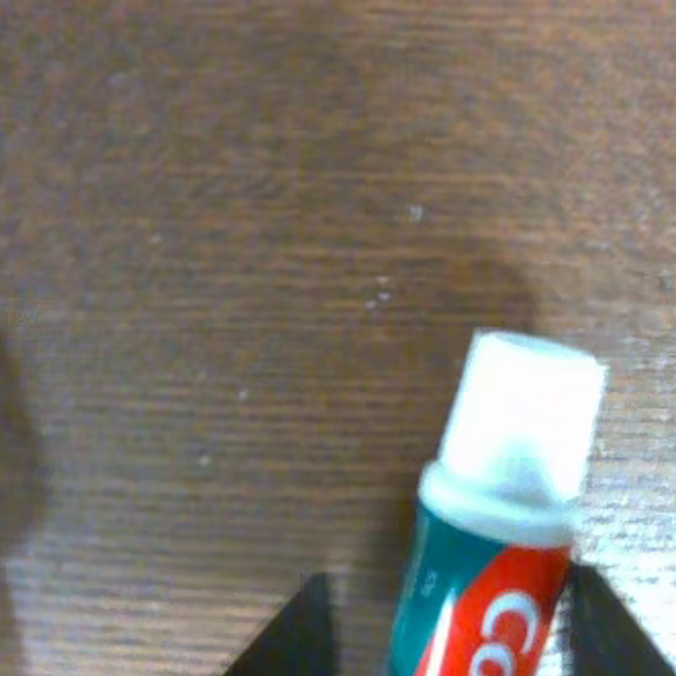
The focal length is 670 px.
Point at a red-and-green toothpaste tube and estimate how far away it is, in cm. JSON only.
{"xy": [505, 476], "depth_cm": 8.0}
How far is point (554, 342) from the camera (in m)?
0.098
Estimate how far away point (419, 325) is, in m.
0.099
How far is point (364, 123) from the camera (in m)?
0.095
